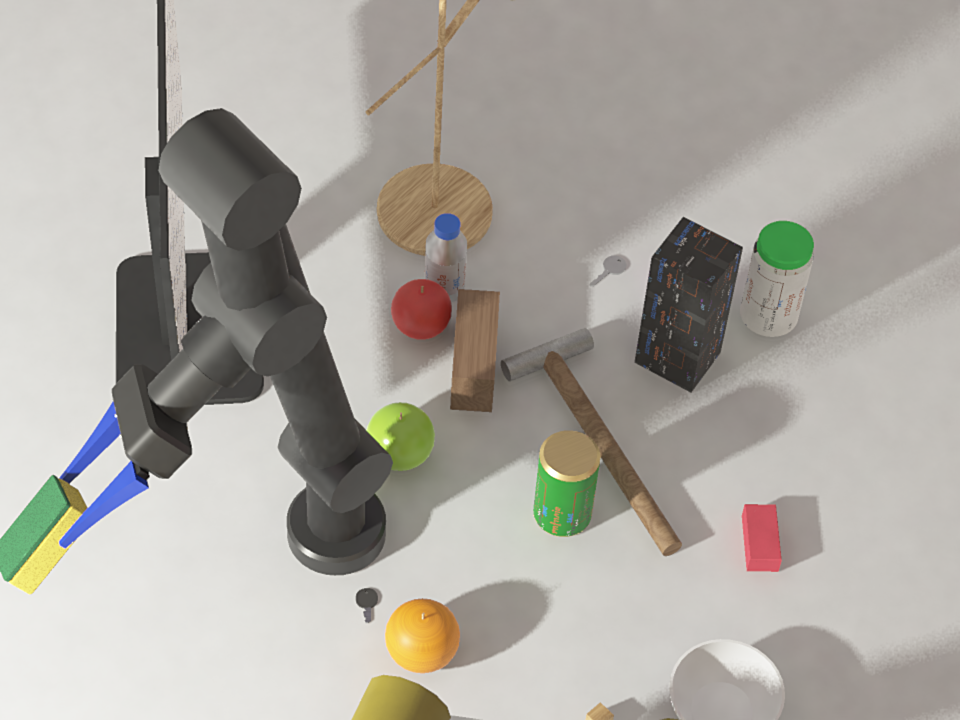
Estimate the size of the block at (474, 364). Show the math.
Actual span: about 14.2 cm
Opposite edges: (471, 410), (479, 290)
Span in pixels = sqrt((479 - 471)^2 + (410 - 290)^2) = 120 px
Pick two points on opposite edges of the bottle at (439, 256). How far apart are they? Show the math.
Actual span: about 4.8 cm
Opposite edges: (425, 256), (466, 258)
Span in pixels = sqrt((466 - 425)^2 + (258 - 256)^2) = 41 px
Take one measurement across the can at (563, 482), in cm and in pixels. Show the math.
Actual span: about 6.4 cm
Opposite edges: (536, 480), (595, 486)
Span in pixels = sqrt((595 - 536)^2 + (486 - 480)^2) = 59 px
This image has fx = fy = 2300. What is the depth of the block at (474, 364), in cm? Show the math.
Depth = focal length * actual span / span in pixels = 2300 * 14.2 / 120 = 272.2 cm
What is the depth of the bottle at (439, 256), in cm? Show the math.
Depth = focal length * actual span / span in pixels = 2300 * 4.8 / 41 = 269.3 cm
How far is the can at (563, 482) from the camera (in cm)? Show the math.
Depth = focal length * actual span / span in pixels = 2300 * 6.4 / 59 = 249.5 cm
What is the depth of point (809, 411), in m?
2.67
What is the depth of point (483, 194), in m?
2.83
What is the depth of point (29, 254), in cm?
276.3
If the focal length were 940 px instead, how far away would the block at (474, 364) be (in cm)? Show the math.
Depth = focal length * actual span / span in pixels = 940 * 14.2 / 120 = 111.2 cm
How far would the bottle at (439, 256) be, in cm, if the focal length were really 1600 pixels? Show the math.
Depth = focal length * actual span / span in pixels = 1600 * 4.8 / 41 = 187.3 cm
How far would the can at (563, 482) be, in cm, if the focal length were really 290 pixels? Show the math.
Depth = focal length * actual span / span in pixels = 290 * 6.4 / 59 = 31.5 cm
